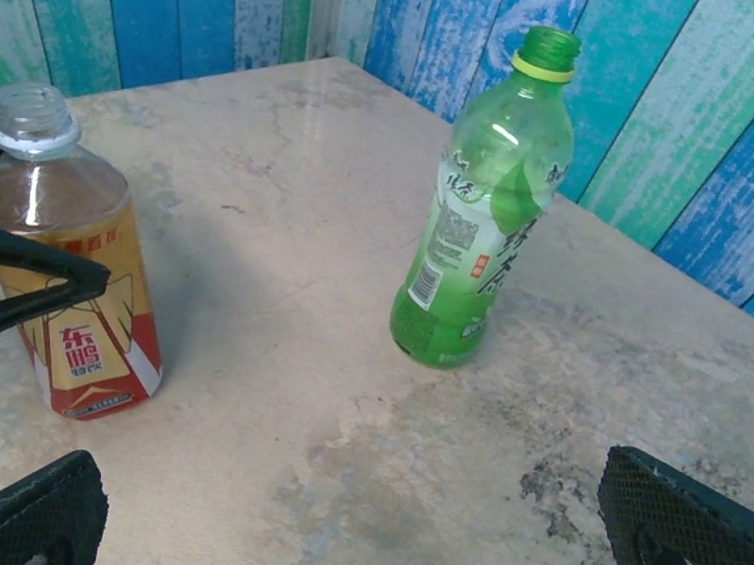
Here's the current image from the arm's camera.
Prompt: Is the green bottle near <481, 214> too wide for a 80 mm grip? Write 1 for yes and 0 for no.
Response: 0

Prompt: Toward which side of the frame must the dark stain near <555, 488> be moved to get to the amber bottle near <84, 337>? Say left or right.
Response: left

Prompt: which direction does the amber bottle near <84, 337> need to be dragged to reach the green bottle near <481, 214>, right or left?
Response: right

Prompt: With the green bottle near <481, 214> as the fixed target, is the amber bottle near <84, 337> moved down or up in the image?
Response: up

